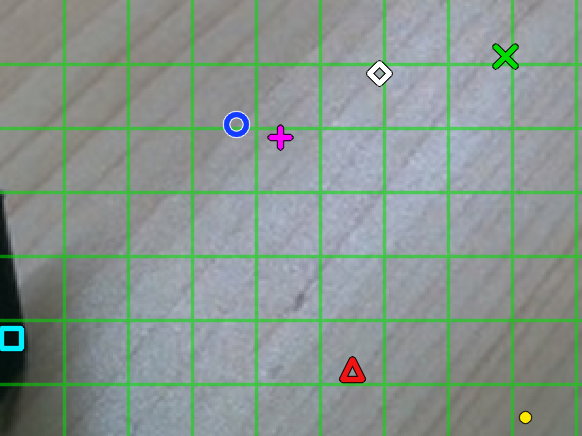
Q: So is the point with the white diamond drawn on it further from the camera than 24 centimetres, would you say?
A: no
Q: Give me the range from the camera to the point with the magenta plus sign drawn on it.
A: Around 10.9 centimetres.
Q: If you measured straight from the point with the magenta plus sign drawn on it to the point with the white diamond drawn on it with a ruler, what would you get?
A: Best guess: 1.9 centimetres.
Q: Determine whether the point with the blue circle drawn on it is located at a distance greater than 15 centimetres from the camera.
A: no
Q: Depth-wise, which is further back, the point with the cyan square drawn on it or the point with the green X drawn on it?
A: My answer is the point with the green X drawn on it.
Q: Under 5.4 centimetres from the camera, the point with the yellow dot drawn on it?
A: no
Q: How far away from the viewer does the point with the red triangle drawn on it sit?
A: 9.6 centimetres from the camera.
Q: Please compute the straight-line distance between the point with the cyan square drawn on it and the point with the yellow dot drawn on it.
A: About 6.4 centimetres, straight-line.
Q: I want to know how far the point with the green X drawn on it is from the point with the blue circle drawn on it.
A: Estimated: 4.3 centimetres.
